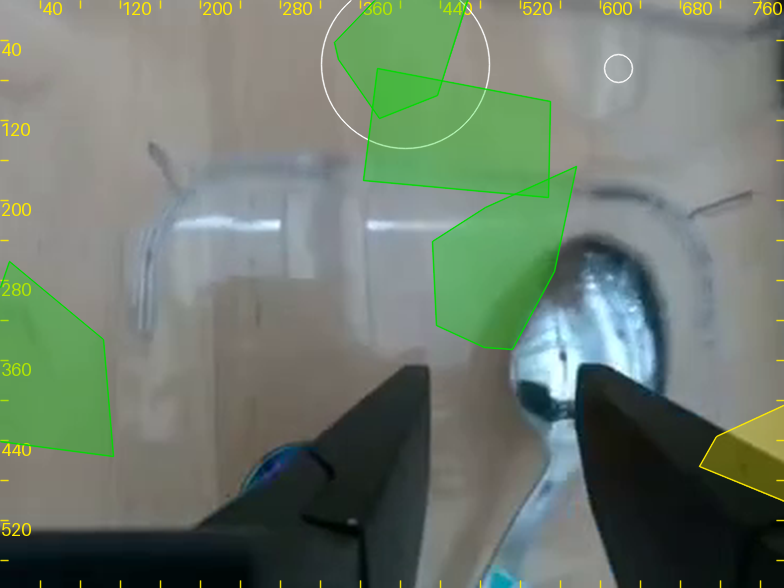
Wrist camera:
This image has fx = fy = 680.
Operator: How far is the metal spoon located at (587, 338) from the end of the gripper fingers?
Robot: approx. 70 mm
